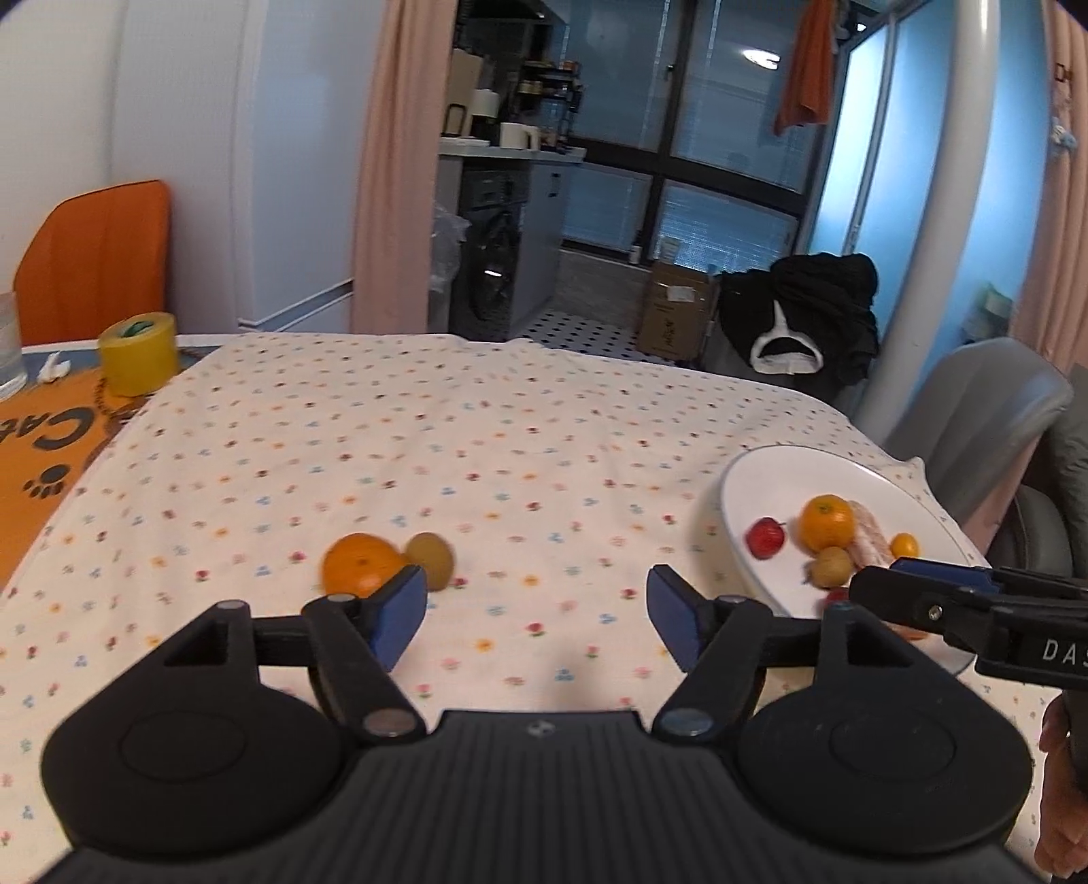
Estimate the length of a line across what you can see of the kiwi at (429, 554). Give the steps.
Actual size ≈ 2.7 cm
Opposite edges: (416, 535), (449, 581)
Size in pixels = √((449 − 416)² + (581 − 535)²) = 57 px
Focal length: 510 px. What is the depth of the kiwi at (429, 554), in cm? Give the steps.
Distance = focal length × actual size / size in pixels = 510 × 2.7 / 57 = 24.2 cm
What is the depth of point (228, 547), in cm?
23.4
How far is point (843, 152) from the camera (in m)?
1.669
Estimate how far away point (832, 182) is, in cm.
180.3
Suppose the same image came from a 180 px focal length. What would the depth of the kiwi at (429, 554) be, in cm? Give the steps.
Distance = focal length × actual size / size in pixels = 180 × 2.7 / 57 = 8.5 cm
